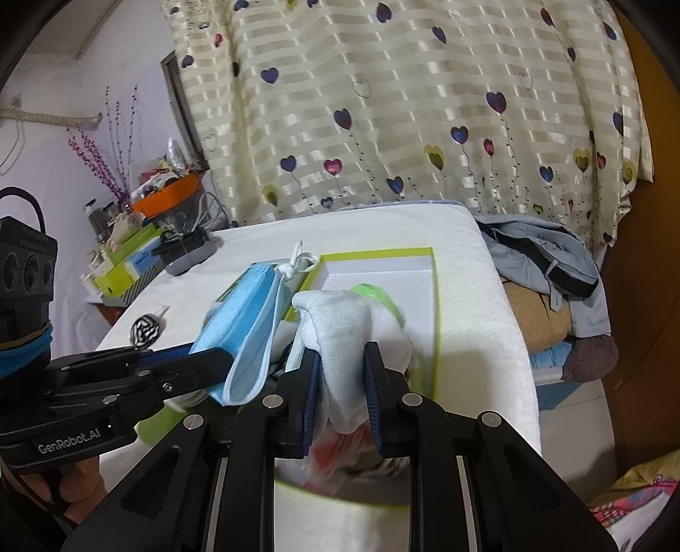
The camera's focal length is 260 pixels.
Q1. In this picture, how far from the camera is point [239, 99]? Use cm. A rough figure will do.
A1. 56

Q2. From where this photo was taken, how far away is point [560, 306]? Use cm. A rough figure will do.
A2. 41

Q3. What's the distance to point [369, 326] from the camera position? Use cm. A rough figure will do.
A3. 12

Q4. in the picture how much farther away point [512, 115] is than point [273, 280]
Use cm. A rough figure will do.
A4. 32

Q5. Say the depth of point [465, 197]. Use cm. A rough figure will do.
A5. 63

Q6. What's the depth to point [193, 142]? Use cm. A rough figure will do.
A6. 79

